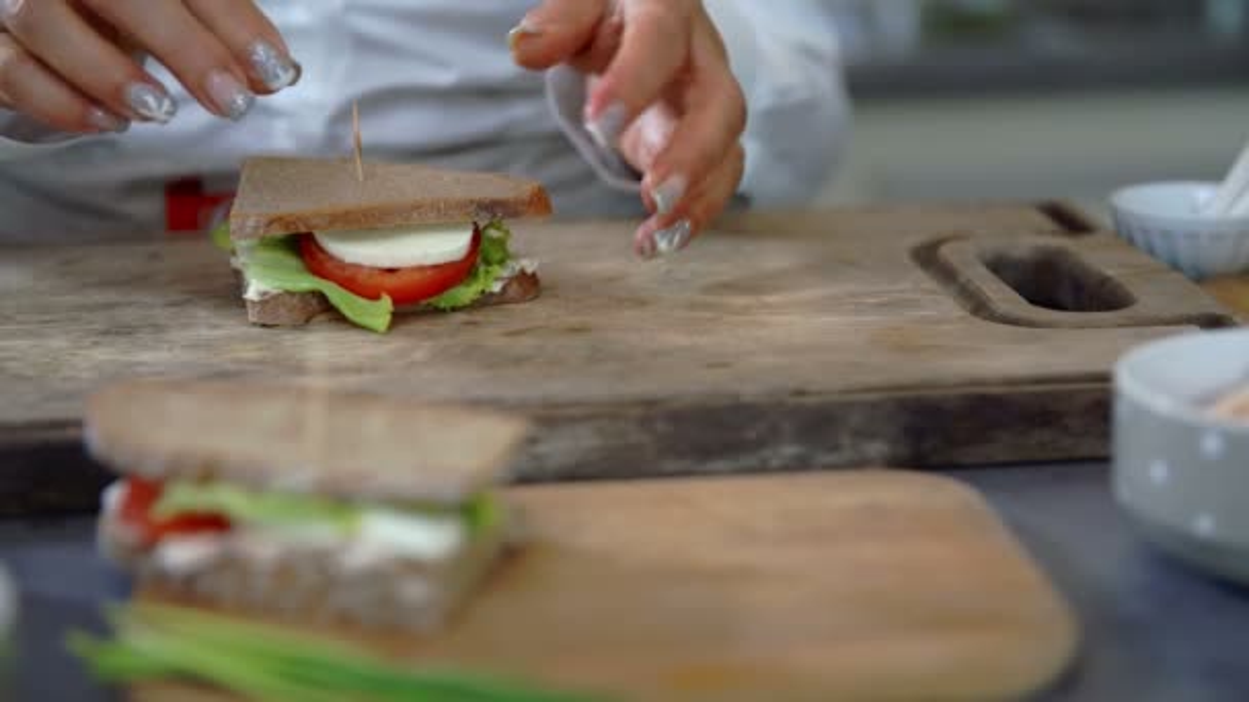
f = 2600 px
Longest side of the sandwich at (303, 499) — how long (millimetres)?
Roughly 116 mm.
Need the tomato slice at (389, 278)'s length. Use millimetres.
It comes to about 59 mm.
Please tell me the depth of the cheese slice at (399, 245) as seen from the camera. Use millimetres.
971 mm from the camera.
